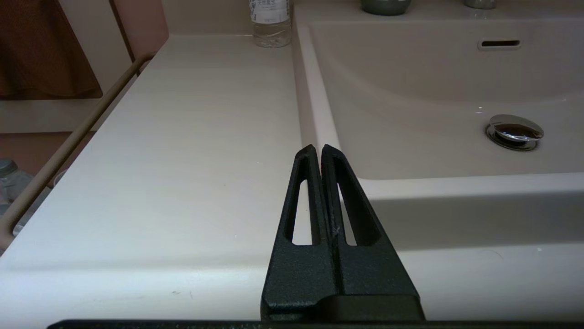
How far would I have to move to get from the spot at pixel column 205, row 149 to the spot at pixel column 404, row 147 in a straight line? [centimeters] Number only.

24.5

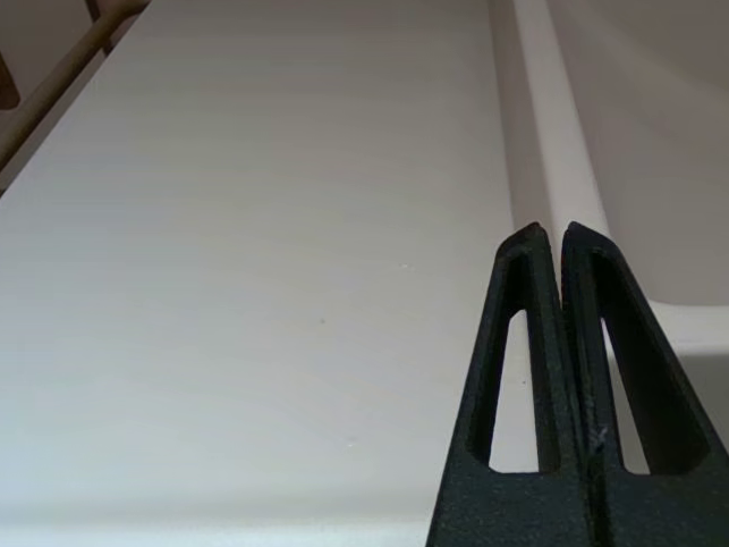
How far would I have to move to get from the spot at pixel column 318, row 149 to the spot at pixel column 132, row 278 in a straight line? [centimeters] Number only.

10.7

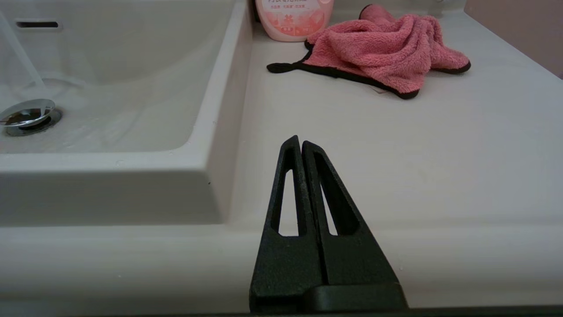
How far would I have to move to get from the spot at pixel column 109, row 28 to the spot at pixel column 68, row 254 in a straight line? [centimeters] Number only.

35.0

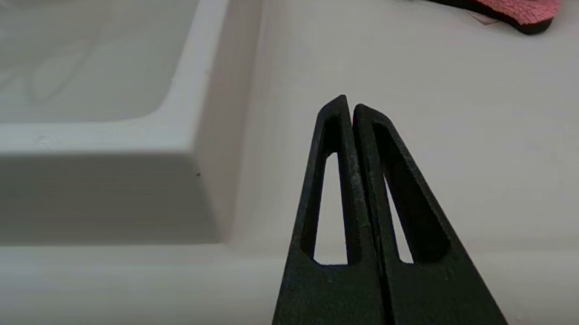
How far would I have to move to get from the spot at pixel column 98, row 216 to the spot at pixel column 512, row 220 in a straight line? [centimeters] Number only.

16.9

